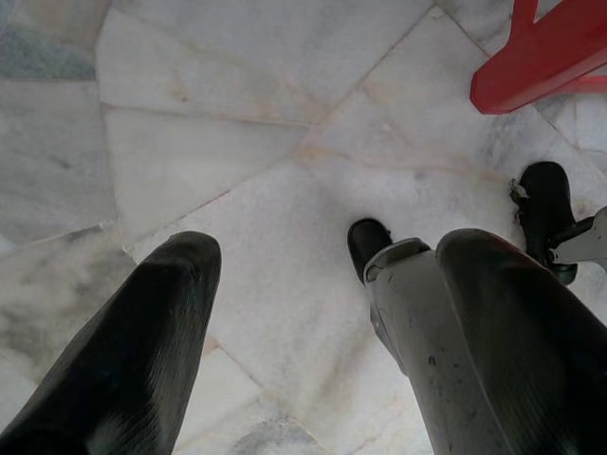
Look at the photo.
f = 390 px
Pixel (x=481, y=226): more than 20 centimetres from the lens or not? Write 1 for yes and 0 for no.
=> 1
